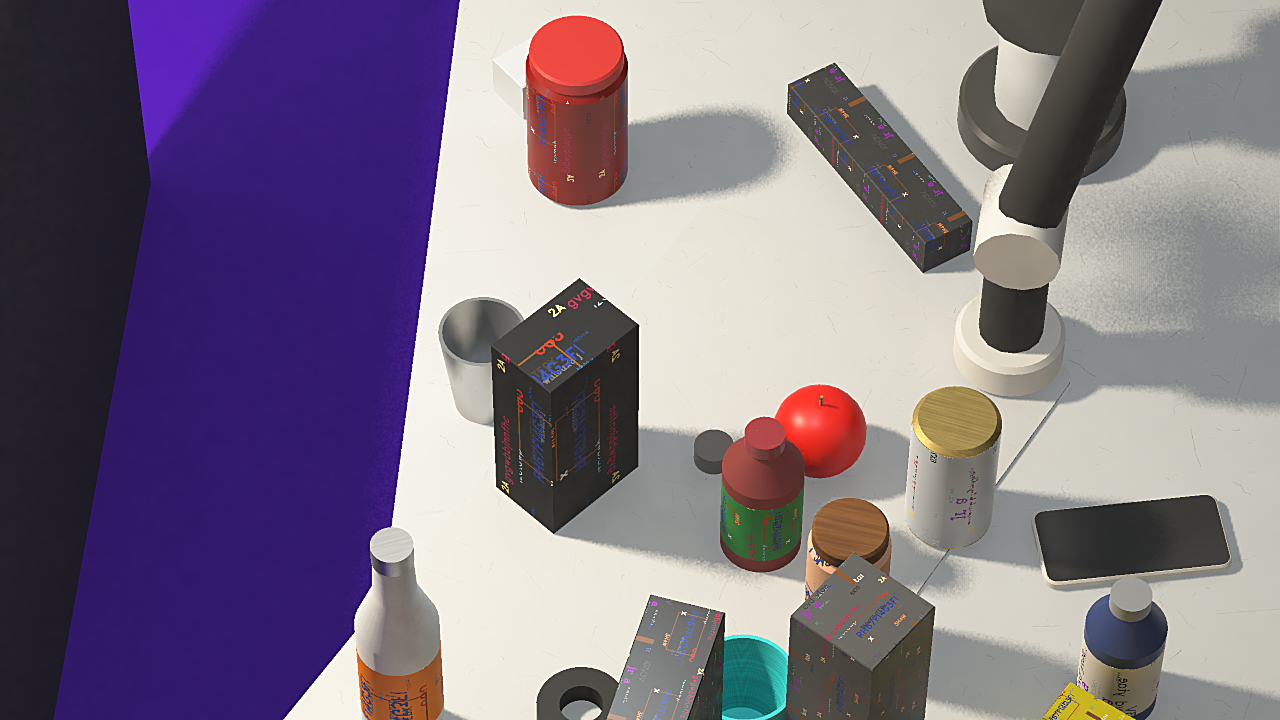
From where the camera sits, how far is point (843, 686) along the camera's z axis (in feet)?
10.14

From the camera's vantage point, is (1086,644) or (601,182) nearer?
(1086,644)

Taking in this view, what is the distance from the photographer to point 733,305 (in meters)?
3.49

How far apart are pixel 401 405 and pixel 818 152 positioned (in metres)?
0.79

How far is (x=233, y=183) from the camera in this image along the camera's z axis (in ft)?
14.54

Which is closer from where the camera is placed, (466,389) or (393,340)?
(466,389)

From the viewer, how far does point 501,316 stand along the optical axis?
3.40m

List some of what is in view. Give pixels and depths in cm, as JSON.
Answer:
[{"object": "bottle", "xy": [1124, 648], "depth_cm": 318.2}]

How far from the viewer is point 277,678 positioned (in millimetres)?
4067

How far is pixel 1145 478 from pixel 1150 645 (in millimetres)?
239

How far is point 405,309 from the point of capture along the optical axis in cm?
433.3

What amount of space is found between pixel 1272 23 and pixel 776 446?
69.8 cm

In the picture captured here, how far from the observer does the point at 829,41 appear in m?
3.67

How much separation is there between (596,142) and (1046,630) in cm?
53.4

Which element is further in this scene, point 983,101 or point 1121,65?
point 983,101

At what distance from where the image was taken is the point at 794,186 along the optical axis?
357.3cm

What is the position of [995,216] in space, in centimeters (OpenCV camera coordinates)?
(26.4, -10.6, 331.3)

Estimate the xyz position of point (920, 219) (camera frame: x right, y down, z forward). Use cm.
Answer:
(22.0, -11.0, 350.4)
